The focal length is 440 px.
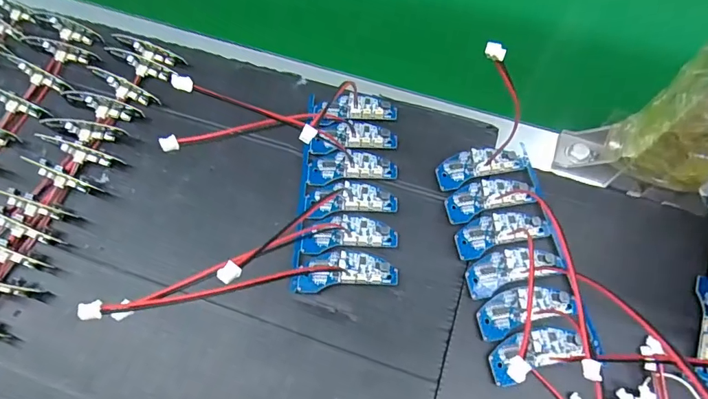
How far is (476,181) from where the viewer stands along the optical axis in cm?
31.7

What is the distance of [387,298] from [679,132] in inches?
7.87

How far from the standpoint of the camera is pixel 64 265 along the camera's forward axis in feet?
1.003

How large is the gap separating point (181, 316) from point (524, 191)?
24.8 cm

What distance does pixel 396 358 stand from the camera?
0.276 m

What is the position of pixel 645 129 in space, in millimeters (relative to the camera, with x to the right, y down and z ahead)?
(187, -45, 284)

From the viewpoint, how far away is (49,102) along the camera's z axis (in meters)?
0.366

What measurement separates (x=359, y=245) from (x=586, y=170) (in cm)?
17.7

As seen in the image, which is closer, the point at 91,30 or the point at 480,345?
the point at 480,345

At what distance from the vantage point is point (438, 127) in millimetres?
346

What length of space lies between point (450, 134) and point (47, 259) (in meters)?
0.304

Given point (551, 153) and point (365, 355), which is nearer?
point (365, 355)

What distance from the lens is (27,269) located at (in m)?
0.296

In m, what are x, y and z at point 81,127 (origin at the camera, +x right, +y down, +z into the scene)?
(-0.207, -0.055, 0.335)

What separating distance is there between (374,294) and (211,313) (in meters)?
0.107

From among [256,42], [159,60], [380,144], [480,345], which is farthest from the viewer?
[256,42]

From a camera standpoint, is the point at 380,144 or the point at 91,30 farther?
the point at 91,30

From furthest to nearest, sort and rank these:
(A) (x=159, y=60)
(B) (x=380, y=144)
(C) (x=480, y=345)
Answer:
1. (A) (x=159, y=60)
2. (B) (x=380, y=144)
3. (C) (x=480, y=345)

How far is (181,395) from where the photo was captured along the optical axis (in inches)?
10.46

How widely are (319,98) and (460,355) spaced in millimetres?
218

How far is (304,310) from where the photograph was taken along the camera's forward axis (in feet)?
0.945

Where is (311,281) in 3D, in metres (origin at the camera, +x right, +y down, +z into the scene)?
(-0.028, 0.054, 0.290)

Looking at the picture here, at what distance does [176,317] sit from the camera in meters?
0.288
